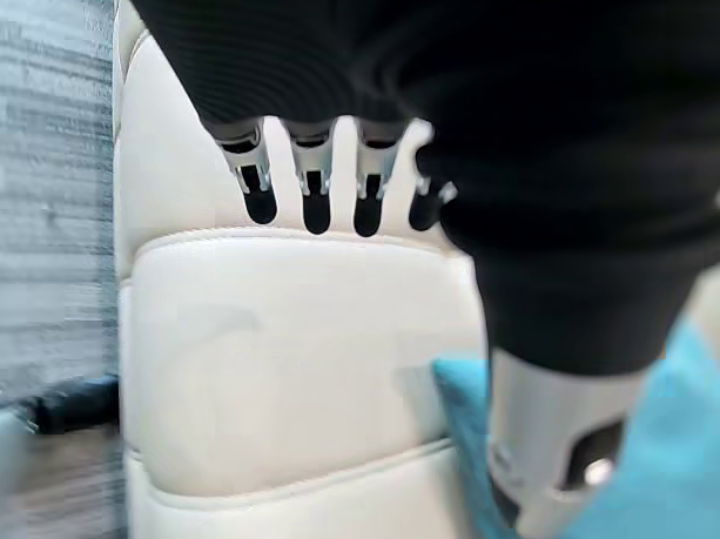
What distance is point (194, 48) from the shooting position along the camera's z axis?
2.77 inches

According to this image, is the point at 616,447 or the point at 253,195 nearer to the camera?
the point at 616,447

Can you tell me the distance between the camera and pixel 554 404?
0.06 meters

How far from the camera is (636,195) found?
1.76 inches

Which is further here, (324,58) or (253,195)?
(253,195)

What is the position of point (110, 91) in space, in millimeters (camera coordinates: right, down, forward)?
(-400, -286, 622)

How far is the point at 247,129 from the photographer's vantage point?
10.9 centimetres

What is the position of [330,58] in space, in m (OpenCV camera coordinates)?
(-0.005, -0.037, 0.067)

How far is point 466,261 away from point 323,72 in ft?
0.98

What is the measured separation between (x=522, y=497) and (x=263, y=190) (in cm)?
14.3

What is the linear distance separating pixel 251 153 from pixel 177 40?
0.07 m

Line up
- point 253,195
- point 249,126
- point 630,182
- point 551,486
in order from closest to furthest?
1. point 630,182
2. point 551,486
3. point 249,126
4. point 253,195

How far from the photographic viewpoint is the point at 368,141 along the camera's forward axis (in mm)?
129

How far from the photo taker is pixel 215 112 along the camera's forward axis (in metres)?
0.09

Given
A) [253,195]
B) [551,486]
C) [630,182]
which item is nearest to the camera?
[630,182]

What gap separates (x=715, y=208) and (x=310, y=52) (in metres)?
0.07

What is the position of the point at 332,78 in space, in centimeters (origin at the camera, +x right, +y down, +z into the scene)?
(-0.5, -3.7, 7.4)

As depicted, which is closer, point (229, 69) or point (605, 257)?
point (605, 257)

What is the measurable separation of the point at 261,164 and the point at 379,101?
0.255 ft

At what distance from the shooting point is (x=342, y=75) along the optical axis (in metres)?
0.07

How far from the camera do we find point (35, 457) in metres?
0.45

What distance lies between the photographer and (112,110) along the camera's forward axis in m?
0.62

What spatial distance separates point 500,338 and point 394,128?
7.2cm
